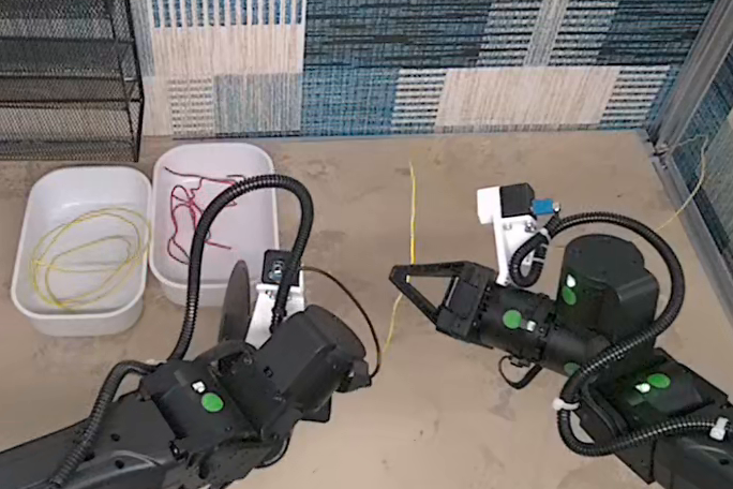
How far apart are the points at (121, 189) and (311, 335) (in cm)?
59.5
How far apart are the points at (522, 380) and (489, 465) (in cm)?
24.7
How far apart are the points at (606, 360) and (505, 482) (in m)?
0.355
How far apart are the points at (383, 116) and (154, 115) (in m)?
0.352
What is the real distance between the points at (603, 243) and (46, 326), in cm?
66.2
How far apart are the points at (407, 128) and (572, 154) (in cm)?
25.1
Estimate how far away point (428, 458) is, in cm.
91.6
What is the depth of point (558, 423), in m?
0.621
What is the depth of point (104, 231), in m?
1.084
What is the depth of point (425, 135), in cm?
127.8
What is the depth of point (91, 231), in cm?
107.5
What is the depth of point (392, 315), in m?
0.769
